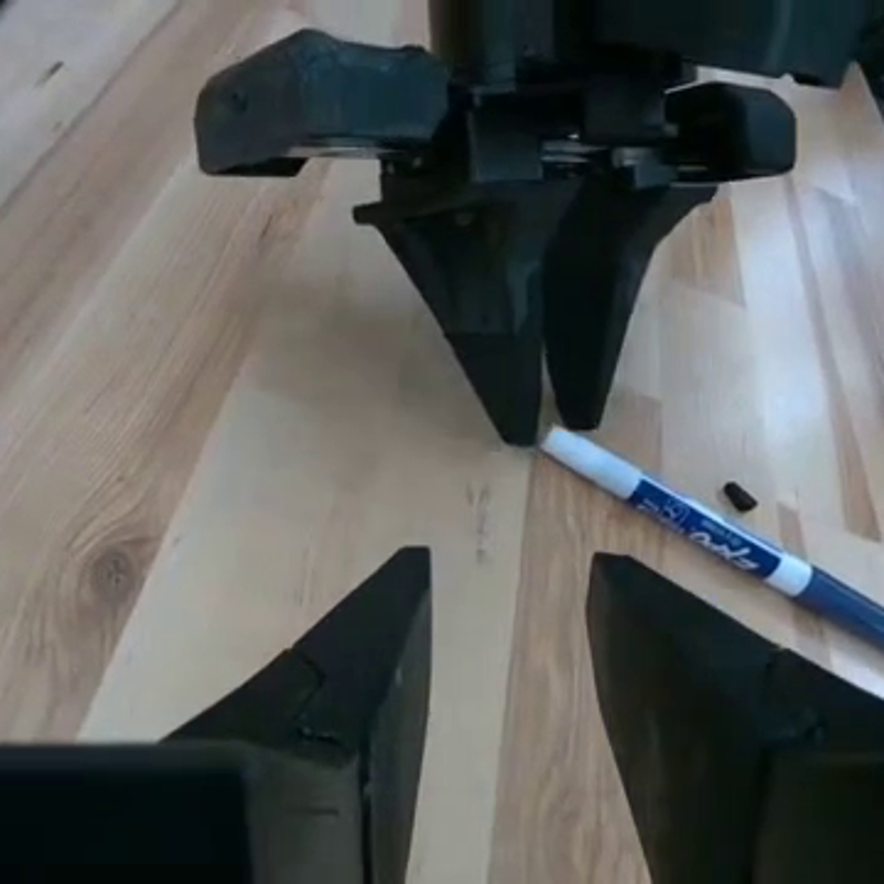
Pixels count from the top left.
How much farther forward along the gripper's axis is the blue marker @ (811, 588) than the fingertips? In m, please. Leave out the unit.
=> 0.11
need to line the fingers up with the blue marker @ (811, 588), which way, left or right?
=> right
